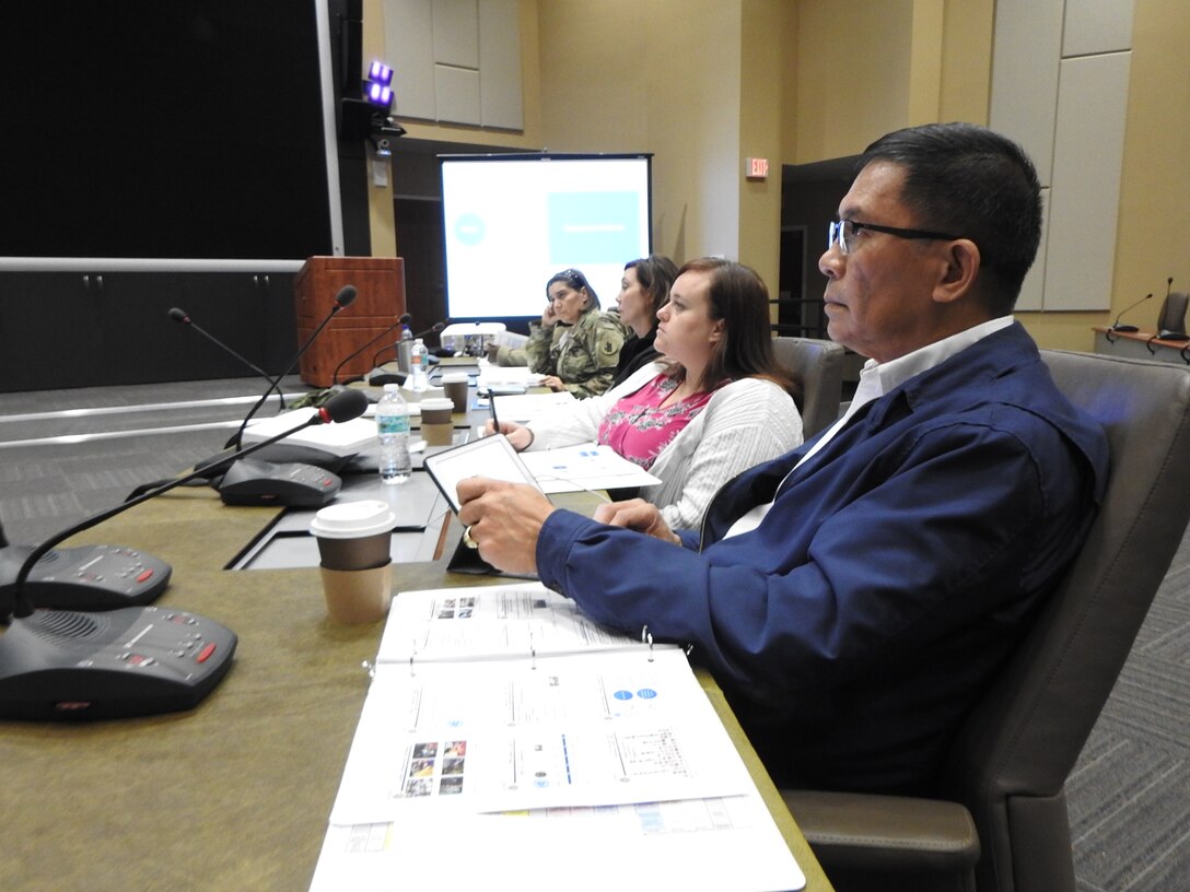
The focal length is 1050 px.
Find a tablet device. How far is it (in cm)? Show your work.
Pixel: (477, 465)
Edge pixels: (427, 471), (523, 461)
Apparent span = √((523 − 427)² + (471 − 461)²) = 97 px
Actual span ≈ 12.5 cm
Distance = focal length × actual span / apparent span = 1050 × 12.5 / 97 = 135.3 cm
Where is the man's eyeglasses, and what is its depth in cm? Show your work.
Pixel: (855, 226)
Edge pixels: (827, 233), (961, 237)
Apparent span = √((961 − 827)² + (237 − 233)²) = 134 px
Actual span ≈ 16.0 cm
Distance = focal length × actual span / apparent span = 1050 × 16.0 / 134 = 125.4 cm
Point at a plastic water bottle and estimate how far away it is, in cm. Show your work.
Pixel: (393, 435)
Edge pixels: (391, 384), (395, 483)
Apparent span = √((395 − 391)² + (483 − 384)²) = 99 px
Actual span ≈ 17.1 cm
Distance = focal length × actual span / apparent span = 1050 × 17.1 / 99 = 181.4 cm
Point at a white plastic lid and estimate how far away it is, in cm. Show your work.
Pixel: (353, 520)
Edge pixels: (310, 525), (395, 515)
Apparent span = √((395 − 310)² + (525 − 515)²) = 86 px
Actual span ≈ 9.1 cm
Distance = focal length × actual span / apparent span = 1050 × 9.1 / 86 = 111.1 cm
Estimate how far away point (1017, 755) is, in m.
1.03
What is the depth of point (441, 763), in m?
0.90
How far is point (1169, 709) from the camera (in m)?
2.07
